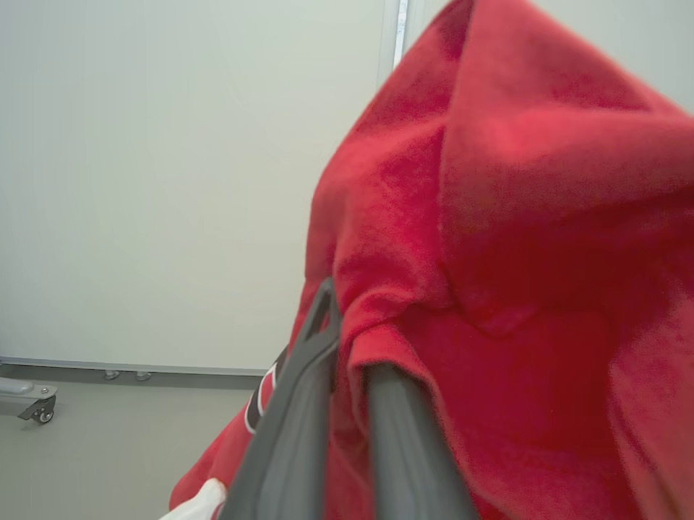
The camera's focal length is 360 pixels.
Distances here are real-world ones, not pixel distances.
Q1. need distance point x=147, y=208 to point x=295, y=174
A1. 0.358 meters.

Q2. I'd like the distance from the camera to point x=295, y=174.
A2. 0.824 meters.

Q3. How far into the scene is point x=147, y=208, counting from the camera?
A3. 0.812 meters.

